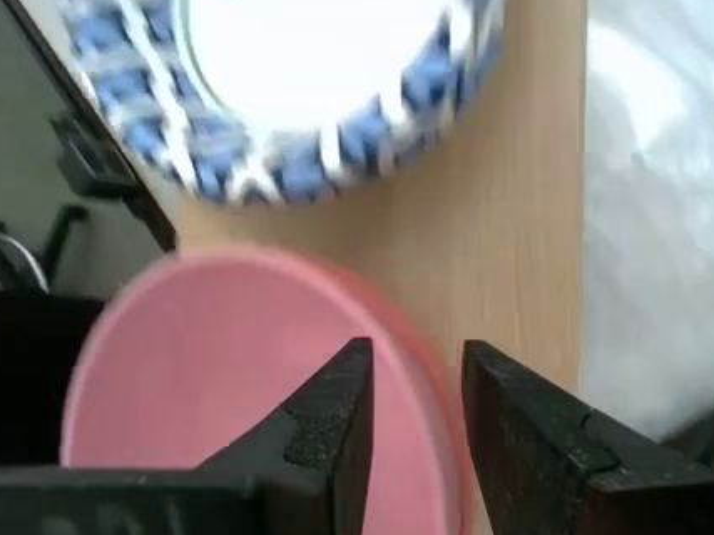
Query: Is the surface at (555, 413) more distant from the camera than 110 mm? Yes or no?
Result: No.
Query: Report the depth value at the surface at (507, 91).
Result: The depth is 222 mm.
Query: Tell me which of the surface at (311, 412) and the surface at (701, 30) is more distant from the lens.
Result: That would be the surface at (701, 30).
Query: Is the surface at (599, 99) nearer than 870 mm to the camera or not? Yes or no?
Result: Yes.
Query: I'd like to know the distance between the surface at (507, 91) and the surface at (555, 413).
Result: approx 181 mm
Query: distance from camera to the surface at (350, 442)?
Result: It's 70 mm away.
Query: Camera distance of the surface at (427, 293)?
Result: Depth: 231 mm.
